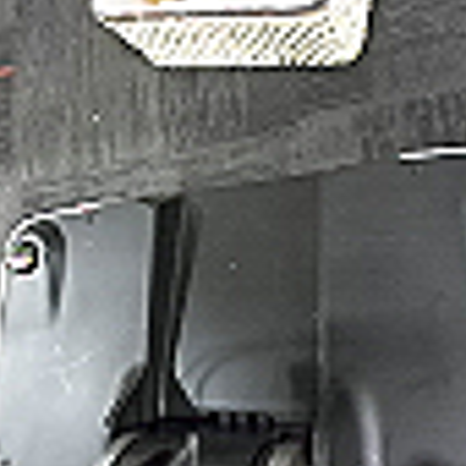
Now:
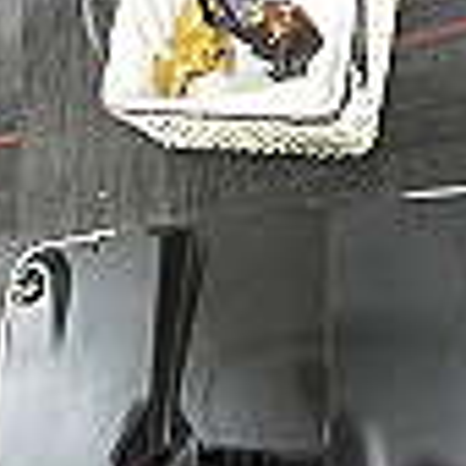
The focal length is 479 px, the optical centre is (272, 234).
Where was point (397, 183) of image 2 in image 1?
[386, 87]
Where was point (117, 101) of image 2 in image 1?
[106, 8]
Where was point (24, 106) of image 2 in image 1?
[16, 40]
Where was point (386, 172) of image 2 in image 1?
[375, 77]
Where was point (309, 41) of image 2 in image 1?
out of view
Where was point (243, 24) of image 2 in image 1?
out of view
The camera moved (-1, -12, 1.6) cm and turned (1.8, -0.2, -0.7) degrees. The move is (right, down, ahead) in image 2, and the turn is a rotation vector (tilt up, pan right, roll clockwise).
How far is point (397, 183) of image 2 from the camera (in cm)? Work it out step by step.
Match in image 1: (386, 87)
Lens distortion: small
With the camera's turn undone = (386, 87) rotated by (-1.8, 0.2, 0.7) degrees = (388, 105)
Disparity in y = 105 - 183 = -78 px
Pixels from centre = 105 - 234 = -129 px
Depth = (focal length * move down - pixels from centre * move ahead) / disparity = (479 * (-12) - (-129) * 1.6) / (-78) = (-5748 - (-206.4)) / (-78) = -5541.6 / (-78) = 71.0 cm
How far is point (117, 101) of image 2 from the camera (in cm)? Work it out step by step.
Match in image 1: (106, 8)
Lens distortion: small
With the camera's turn undone = (106, 8) rotated by (-1.8, 0.2, 0.7) degrees = (113, 24)
Disparity in y = 24 - 101 = -77 px
Pixels from centre = 24 - 234 = -210 px
Depth = (focal length * move down - pixels from centre * move ahead) / disparity = (479 * (-12) - (-210) * 1.6) / (-77) = (-5748 - (-336)) / (-77) = -5412 / (-77) = 70.3 cm
